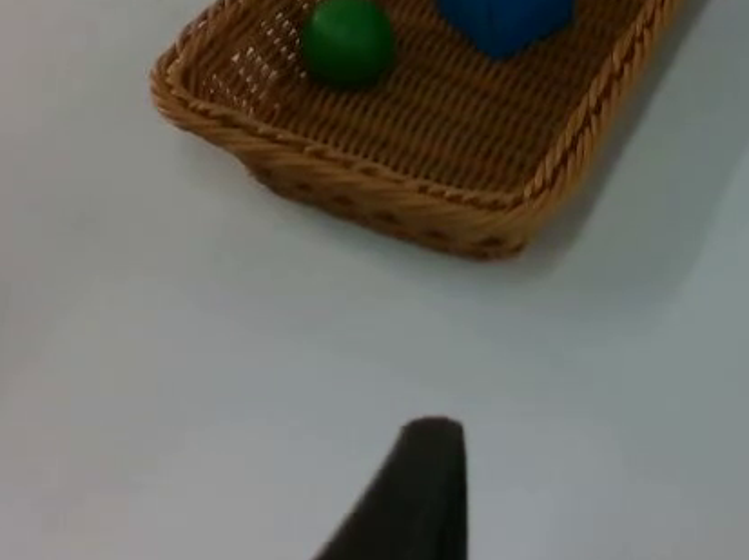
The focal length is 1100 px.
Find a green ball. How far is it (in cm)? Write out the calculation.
Position in the image: (347, 37)
Opposite edges: (300, 41), (394, 41)
Size in pixels = 394 − 300 = 94 px
Real size ≈ 4.4 cm
Distance from the camera = focal length × real size ÷ size in pixels = 1100 × 4.4 ÷ 94 = 51.5 cm
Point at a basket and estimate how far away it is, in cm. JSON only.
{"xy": [456, 156], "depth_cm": 50.4}
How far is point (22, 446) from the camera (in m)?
0.425
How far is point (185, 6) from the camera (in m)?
0.589
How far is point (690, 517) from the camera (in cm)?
40.6
